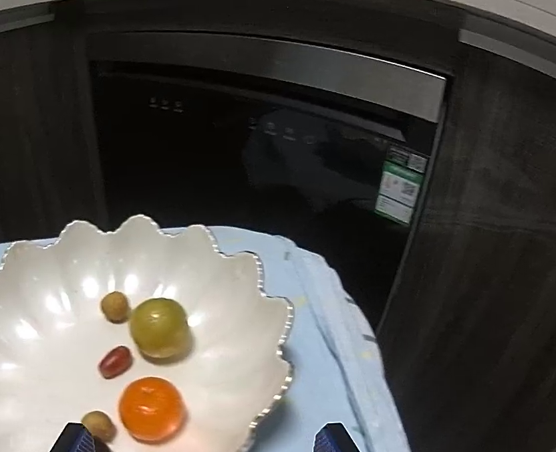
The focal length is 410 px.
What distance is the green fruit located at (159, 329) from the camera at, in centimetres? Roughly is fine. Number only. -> 29
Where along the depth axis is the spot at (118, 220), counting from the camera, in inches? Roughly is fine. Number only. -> 32
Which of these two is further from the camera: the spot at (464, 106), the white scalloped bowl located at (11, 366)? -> spot at (464, 106)
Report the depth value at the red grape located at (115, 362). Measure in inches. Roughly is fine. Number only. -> 11
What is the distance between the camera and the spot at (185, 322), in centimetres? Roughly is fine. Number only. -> 30
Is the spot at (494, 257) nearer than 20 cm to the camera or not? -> no
